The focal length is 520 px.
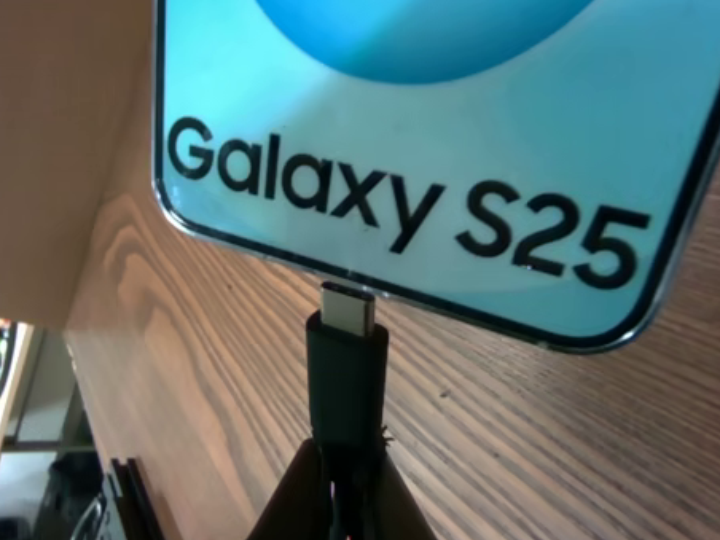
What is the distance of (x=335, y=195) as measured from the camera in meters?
0.064

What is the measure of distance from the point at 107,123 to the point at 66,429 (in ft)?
5.506

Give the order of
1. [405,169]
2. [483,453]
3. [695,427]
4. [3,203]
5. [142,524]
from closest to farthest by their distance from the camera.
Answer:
1. [405,169]
2. [695,427]
3. [483,453]
4. [142,524]
5. [3,203]

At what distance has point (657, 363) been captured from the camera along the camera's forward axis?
0.475 ft

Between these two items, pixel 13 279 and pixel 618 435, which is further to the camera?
pixel 13 279

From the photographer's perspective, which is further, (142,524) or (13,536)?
(13,536)

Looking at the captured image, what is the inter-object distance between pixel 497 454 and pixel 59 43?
674 millimetres

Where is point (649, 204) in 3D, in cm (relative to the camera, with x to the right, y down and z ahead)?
(2.8, -0.6, 5.1)

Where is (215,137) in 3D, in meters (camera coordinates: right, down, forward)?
(-0.019, -0.018, 0.068)

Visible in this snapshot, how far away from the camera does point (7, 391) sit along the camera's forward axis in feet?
5.148

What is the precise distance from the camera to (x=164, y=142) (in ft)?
0.234

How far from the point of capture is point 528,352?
0.574 feet

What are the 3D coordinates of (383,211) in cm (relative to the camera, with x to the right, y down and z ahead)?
(0.3, -0.7, 6.2)

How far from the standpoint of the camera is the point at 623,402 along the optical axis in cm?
14.9

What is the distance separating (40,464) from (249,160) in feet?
7.796

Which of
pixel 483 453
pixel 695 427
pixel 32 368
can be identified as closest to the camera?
pixel 695 427

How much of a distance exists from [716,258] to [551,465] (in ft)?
0.250

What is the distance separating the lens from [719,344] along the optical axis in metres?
0.135

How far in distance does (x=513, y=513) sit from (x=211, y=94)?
0.158m

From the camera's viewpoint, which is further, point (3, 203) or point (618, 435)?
point (3, 203)

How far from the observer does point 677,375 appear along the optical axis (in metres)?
0.141

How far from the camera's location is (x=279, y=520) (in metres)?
0.063

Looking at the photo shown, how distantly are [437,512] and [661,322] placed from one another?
102 mm
